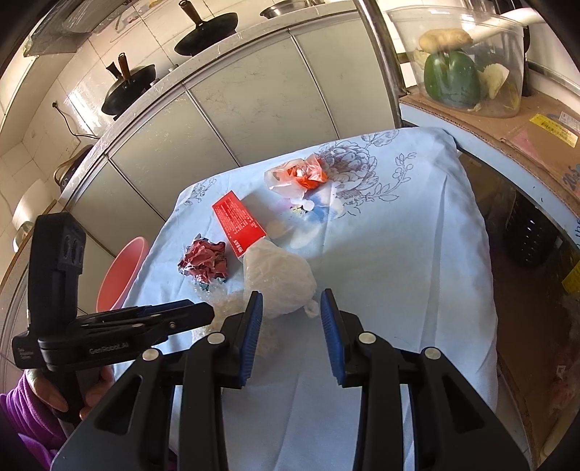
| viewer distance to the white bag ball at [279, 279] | 162 mm. |
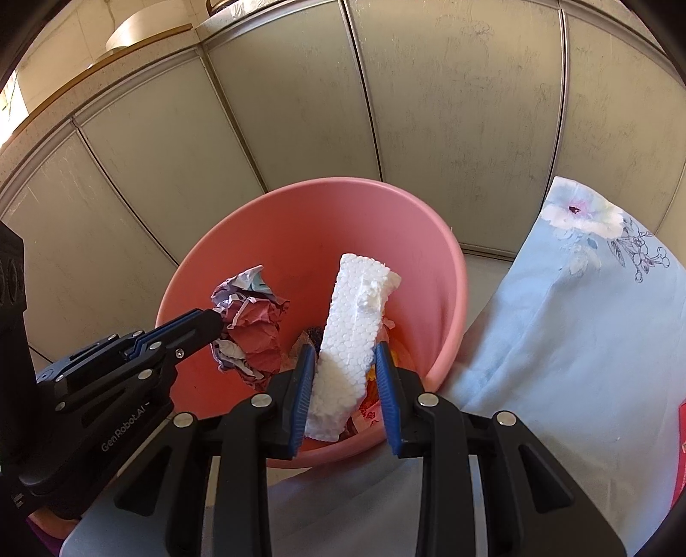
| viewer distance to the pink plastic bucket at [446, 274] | 154 mm. |
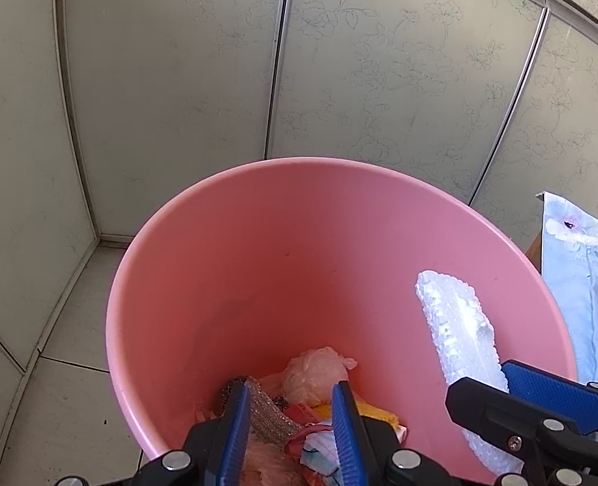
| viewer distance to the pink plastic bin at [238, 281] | 246 mm. |
